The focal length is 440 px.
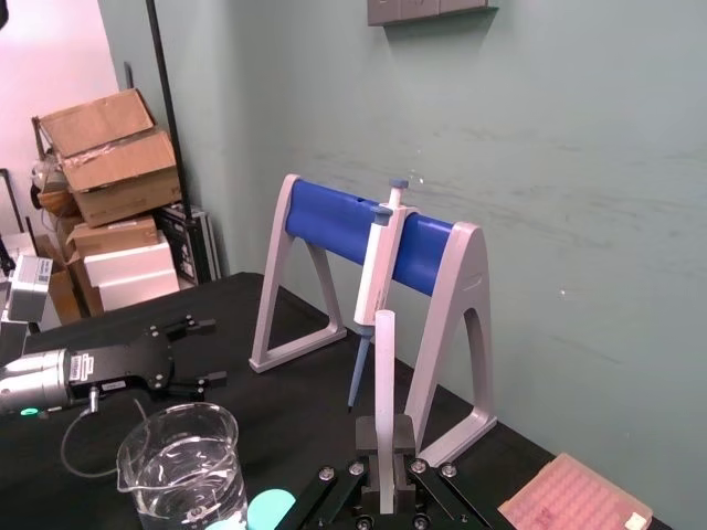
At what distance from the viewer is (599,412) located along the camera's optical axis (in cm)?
71.8

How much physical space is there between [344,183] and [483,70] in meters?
0.44

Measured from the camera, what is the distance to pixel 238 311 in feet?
2.57

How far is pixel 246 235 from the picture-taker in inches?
61.20

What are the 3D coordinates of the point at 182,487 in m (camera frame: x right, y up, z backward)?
(-0.129, -0.160, -0.319)

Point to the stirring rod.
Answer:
(382, 374)

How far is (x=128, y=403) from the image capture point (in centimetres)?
56.6

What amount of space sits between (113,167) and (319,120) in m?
0.95

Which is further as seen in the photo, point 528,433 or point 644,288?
point 528,433

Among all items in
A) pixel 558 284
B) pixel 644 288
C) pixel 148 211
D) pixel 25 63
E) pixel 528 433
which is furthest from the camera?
pixel 25 63

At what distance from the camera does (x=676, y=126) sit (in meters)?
0.53

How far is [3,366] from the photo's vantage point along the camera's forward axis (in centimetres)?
38.1

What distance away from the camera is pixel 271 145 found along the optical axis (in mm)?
1252

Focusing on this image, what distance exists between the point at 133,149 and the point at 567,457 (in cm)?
169.4

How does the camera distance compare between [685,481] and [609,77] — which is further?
[685,481]

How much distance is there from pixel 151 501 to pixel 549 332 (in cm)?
64.7

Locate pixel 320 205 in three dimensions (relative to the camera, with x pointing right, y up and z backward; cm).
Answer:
(-4.4, 7.9, -51.7)

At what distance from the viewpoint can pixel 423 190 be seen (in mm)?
866
